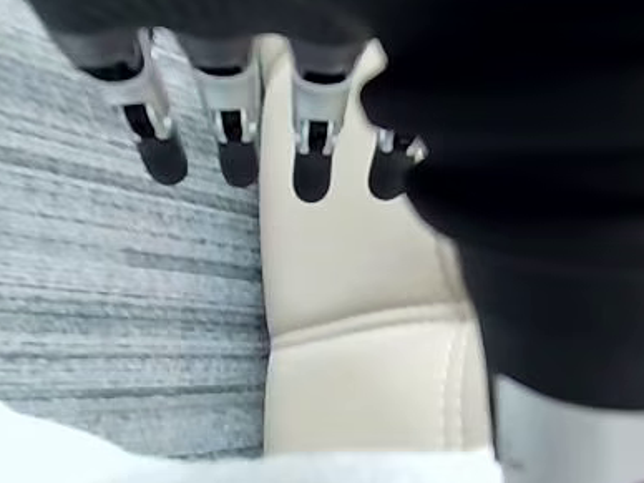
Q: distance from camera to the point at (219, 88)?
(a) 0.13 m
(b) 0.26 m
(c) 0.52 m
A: a
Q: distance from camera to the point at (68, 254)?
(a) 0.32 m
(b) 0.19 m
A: a
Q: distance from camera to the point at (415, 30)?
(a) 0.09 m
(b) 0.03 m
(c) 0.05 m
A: c
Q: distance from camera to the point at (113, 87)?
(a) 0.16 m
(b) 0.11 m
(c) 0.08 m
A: b
